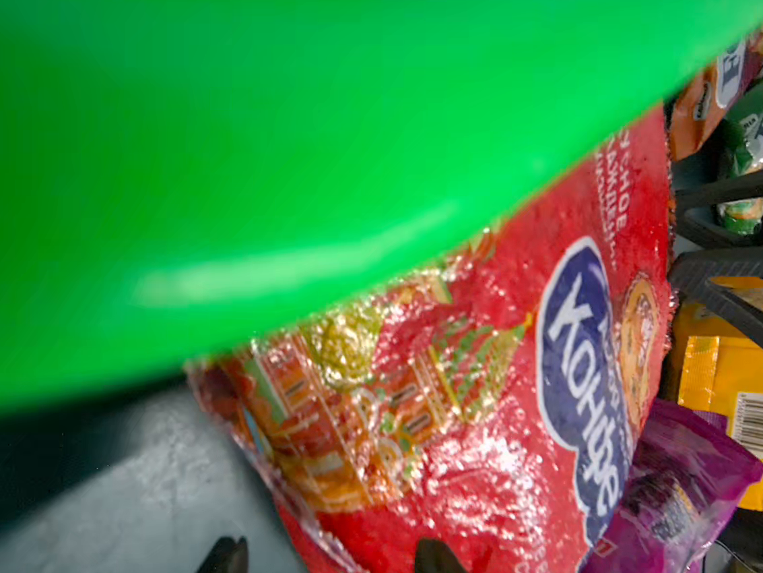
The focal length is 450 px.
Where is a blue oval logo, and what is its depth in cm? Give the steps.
Location: (579, 377)
Endpoints: (560, 261), (603, 532)
Apparent size = √((603 − 560)² + (532 − 261)²) = 274 px
Actual size ≈ 9.3 cm
Depth = focal length × actual size / apparent size = 450 × 9.3 / 274 = 15.3 cm
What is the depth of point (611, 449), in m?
0.161
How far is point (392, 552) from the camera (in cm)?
10.7
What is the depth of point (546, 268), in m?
0.133
